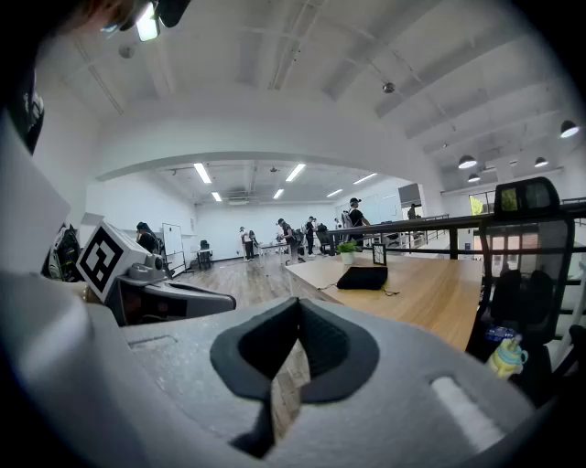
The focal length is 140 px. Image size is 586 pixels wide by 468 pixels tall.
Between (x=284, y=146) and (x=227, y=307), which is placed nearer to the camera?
(x=227, y=307)

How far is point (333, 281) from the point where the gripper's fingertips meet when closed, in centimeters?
69.4

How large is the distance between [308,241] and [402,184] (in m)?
4.249

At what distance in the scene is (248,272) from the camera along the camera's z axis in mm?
3872

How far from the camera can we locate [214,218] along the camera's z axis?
5549 millimetres

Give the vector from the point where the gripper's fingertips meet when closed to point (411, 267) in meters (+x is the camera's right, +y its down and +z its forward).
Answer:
(0.701, 0.172, 0.575)

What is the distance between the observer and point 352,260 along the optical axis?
1.014 meters

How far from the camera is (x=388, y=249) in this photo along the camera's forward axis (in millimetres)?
1179

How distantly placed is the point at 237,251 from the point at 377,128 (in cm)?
647.1

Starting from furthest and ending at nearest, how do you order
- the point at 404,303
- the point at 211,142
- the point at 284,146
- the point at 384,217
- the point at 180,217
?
the point at 384,217, the point at 180,217, the point at 284,146, the point at 211,142, the point at 404,303

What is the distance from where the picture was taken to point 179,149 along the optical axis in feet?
4.222

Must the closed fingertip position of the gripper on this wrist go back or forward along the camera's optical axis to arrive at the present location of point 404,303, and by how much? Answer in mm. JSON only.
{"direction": "forward", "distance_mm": 278}

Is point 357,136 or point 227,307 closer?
point 227,307

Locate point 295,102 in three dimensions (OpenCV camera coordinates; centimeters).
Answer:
(-2.5, -213.4, 182.4)

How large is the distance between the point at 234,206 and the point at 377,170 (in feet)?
18.000

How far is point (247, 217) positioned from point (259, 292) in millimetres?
4057

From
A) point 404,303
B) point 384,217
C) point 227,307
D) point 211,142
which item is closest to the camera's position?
point 227,307

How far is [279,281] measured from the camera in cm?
296.7

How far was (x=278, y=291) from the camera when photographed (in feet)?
8.114

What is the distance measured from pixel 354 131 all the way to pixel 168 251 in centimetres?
547.3

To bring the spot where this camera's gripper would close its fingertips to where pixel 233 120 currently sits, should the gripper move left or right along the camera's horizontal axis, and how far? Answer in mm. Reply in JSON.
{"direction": "left", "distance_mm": 869}

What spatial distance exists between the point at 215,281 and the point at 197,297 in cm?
395.3

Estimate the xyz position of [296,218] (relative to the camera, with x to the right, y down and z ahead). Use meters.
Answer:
(-0.022, -0.488, 5.854)

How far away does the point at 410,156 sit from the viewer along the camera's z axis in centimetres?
310.8

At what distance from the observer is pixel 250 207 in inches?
231.01

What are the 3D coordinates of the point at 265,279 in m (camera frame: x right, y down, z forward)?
(-0.769, 1.192, 3.211)

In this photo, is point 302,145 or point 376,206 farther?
point 376,206
